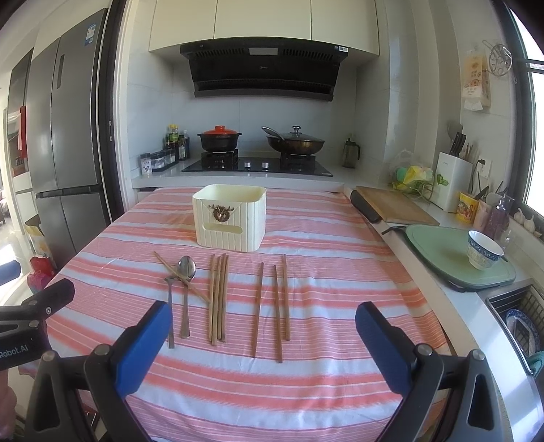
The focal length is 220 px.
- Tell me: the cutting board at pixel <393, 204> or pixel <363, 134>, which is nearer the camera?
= cutting board at pixel <393, 204>
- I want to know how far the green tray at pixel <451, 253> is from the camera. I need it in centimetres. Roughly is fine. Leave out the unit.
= 41
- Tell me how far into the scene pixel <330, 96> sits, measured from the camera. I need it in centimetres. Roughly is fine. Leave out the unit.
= 123
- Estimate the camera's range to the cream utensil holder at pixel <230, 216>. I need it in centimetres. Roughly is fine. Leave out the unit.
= 48
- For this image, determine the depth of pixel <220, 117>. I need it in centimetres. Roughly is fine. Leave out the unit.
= 137
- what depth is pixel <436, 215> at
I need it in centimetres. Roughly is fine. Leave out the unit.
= 70
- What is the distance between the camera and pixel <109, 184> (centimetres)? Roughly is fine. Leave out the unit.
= 87
